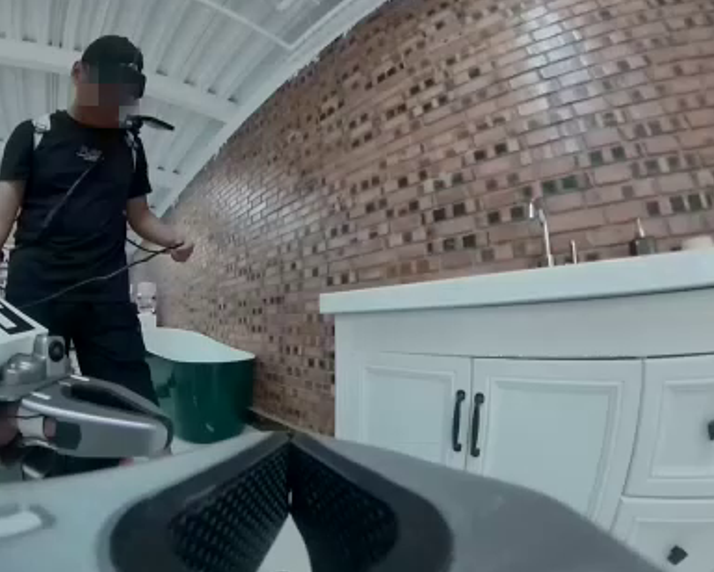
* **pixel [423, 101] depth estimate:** 1.11 m
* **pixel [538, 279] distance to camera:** 0.43 m
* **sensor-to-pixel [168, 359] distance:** 1.34 m
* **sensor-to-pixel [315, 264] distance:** 1.44 m
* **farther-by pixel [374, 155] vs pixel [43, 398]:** 1.15 m
